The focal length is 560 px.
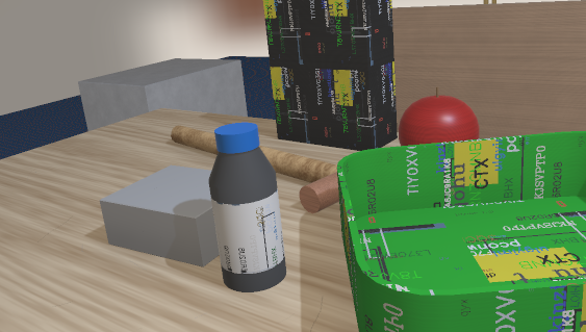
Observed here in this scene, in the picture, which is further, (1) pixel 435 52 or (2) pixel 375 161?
(1) pixel 435 52

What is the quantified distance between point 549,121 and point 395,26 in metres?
0.323

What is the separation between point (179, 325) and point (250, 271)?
5.9 cm

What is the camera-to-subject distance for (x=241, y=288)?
0.401 meters

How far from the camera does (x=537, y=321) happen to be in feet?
0.894

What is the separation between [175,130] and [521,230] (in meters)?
0.473

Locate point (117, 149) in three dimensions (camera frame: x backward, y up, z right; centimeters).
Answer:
(-77.5, 2.3, -24.4)

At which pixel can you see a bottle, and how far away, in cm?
(246, 211), 38.0 cm

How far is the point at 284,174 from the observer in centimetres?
60.5

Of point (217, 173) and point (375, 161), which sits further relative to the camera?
point (375, 161)

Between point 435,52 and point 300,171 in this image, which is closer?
point 300,171

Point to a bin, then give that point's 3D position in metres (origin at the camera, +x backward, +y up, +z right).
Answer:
(533, 237), at (-0.429, -0.055, 0.184)

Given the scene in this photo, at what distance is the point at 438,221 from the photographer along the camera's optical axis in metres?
0.470

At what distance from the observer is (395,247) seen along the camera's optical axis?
1.431 feet

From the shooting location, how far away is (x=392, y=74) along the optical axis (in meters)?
0.671

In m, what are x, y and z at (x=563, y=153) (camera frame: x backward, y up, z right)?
(-0.479, 0.011, 0.233)

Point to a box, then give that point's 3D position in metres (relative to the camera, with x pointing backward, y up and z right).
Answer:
(333,62), at (-0.651, 0.121, 0.048)

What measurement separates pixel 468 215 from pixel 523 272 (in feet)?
0.307

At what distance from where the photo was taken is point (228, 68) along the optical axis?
8.422 feet

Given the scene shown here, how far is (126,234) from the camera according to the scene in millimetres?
477
